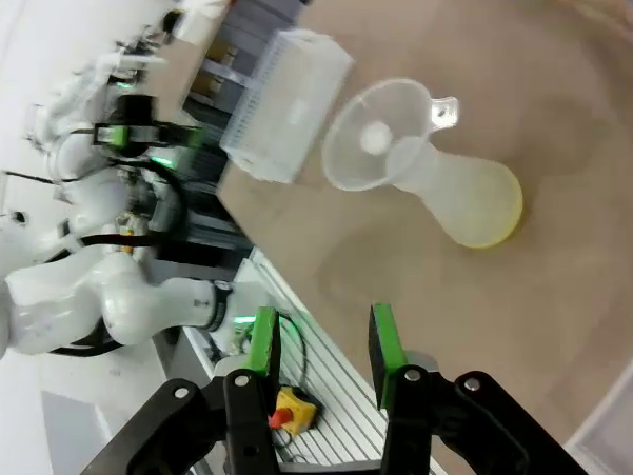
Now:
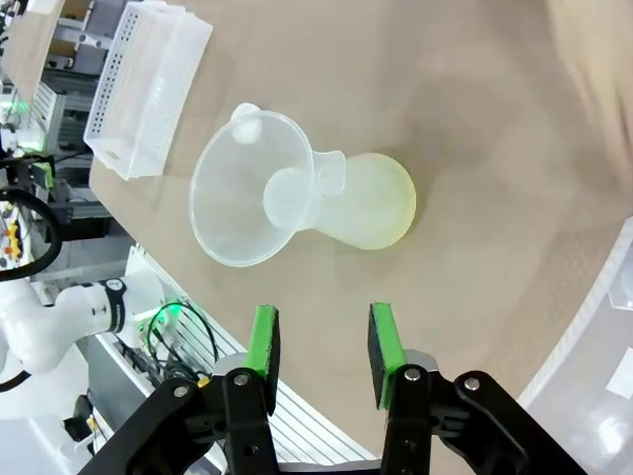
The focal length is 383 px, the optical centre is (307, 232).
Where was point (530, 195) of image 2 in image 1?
[622, 201]
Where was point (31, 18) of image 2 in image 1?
[179, 45]
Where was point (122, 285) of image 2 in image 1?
[229, 288]
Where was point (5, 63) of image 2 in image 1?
[149, 85]
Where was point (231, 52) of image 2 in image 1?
[367, 79]
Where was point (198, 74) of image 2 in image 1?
[336, 98]
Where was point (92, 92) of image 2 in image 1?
[228, 127]
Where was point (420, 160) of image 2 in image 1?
[526, 170]
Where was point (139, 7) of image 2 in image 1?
[287, 37]
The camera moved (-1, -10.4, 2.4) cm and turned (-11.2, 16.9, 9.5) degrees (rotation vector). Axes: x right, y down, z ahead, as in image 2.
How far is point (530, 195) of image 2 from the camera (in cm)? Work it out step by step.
Match in image 1: (622, 201)
Lens distortion: too large to triangulate
Estimated depth: about 33.0 cm
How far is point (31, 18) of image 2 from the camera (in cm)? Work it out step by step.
Match in image 1: (179, 45)
Lens distortion: too large to triangulate
Estimated depth: about 126.1 cm
